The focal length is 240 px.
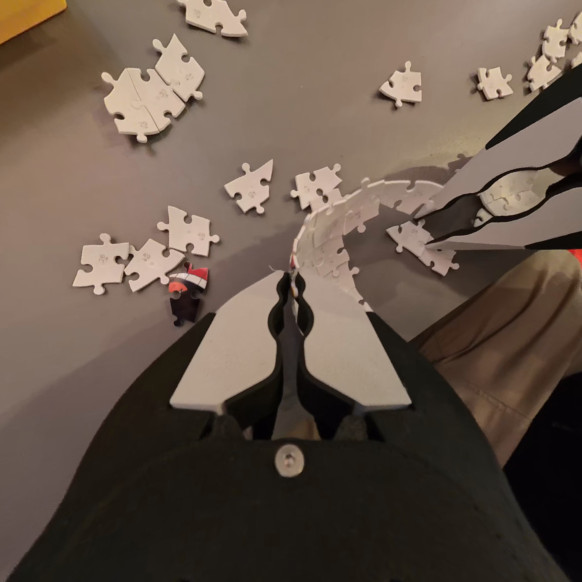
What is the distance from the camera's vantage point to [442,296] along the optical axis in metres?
0.225

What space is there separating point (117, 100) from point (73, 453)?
0.232 m

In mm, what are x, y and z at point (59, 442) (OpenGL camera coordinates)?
(-153, -100, -161)

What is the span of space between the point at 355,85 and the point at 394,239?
127 mm

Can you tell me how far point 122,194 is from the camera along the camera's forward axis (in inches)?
6.39

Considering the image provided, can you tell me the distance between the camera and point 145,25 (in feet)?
0.527

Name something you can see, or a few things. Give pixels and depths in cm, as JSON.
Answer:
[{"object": "grey desk", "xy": [315, 110], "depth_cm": 19.0}, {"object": "curved puzzle shell", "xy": [333, 233], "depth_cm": 16.6}]

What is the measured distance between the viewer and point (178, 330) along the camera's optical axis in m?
0.174

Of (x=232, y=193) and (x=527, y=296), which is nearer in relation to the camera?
(x=232, y=193)

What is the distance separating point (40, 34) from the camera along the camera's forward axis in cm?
14.8

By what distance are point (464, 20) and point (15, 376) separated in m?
0.444

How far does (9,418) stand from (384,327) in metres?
0.232

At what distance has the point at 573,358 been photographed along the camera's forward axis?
0.921 ft

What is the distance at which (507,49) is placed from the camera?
0.748ft

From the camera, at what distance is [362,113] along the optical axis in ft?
0.652

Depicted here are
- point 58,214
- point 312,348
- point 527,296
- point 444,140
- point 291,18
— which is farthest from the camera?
point 527,296

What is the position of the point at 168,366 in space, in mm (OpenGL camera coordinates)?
(-37, -22, -73)

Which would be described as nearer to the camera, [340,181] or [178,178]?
[178,178]
